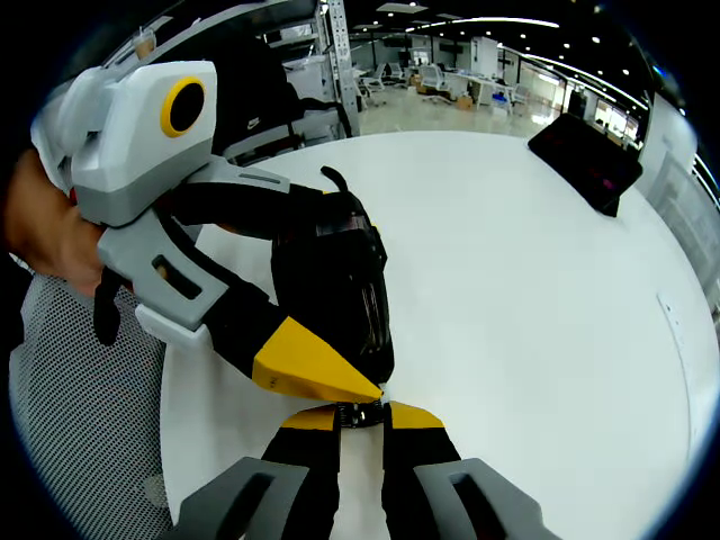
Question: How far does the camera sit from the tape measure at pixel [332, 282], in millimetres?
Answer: 88 millimetres

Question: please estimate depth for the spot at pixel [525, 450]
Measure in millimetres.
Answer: 93 millimetres

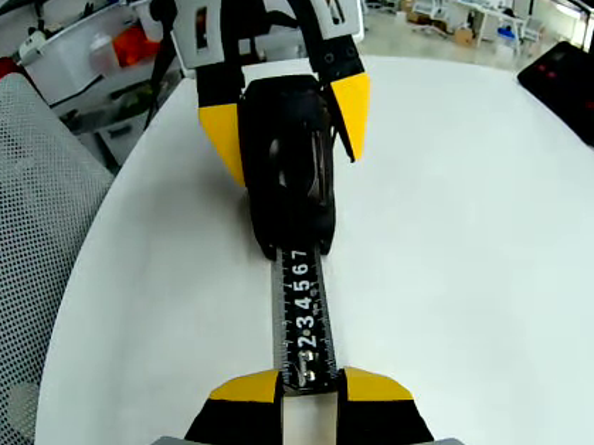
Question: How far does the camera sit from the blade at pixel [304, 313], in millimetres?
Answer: 135 millimetres

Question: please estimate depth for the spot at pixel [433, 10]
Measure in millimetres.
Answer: 3188 millimetres

